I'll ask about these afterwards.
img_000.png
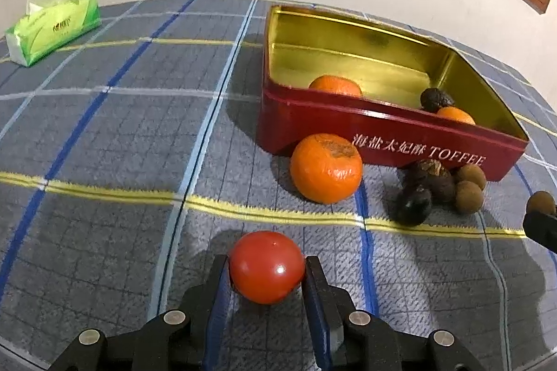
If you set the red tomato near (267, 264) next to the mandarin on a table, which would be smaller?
The red tomato
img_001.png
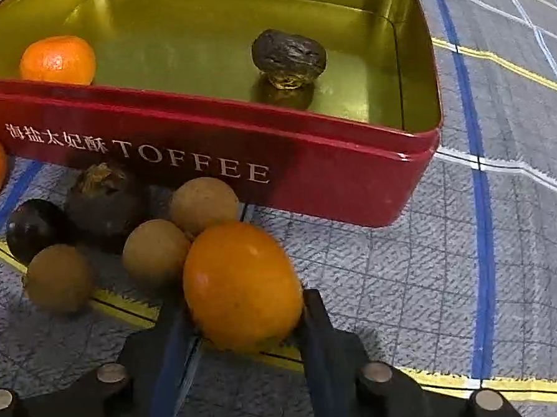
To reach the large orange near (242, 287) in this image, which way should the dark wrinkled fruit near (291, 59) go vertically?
Down
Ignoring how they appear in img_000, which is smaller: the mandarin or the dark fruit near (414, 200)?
The dark fruit
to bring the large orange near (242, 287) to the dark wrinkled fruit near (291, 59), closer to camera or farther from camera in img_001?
Farther
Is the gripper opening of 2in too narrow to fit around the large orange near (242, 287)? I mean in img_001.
Nope
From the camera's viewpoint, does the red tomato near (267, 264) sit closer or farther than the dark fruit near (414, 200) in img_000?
Closer
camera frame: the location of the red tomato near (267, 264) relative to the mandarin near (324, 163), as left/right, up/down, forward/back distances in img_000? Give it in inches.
1.2in left, 1.6in down, 1.8in back
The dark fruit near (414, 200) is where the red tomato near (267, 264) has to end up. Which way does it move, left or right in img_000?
Right
